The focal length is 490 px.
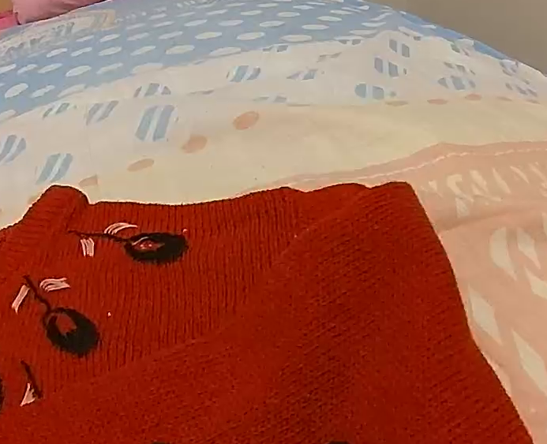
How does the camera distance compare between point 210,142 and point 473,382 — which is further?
point 210,142

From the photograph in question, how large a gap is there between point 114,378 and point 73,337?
28 millimetres

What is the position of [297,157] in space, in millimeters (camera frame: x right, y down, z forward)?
(12, -33, 247)

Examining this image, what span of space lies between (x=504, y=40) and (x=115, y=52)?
131.7 centimetres

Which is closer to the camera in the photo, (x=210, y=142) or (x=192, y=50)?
(x=210, y=142)

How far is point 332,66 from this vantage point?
1.205ft

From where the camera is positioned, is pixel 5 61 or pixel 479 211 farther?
pixel 5 61

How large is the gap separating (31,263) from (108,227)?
0.038 m

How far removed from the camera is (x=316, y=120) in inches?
10.90

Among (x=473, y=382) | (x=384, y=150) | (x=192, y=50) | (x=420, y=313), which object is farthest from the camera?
(x=192, y=50)

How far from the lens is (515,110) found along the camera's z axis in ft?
1.003

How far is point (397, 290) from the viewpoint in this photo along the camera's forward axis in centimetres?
14.3

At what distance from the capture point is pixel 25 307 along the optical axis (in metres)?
0.171

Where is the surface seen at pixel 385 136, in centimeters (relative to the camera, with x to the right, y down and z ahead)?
(6.0, -4.8, 25.9)

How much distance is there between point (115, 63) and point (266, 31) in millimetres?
159

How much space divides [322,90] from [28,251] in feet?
0.699

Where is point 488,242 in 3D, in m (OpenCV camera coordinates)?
(0.086, 0.005, 0.182)

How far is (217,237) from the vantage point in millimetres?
192

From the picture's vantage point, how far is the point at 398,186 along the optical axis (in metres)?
0.177

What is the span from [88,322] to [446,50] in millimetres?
401

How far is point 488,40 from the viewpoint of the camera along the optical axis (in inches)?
56.59

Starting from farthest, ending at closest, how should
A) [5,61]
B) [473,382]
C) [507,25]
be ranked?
1. [507,25]
2. [5,61]
3. [473,382]

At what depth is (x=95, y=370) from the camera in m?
0.144
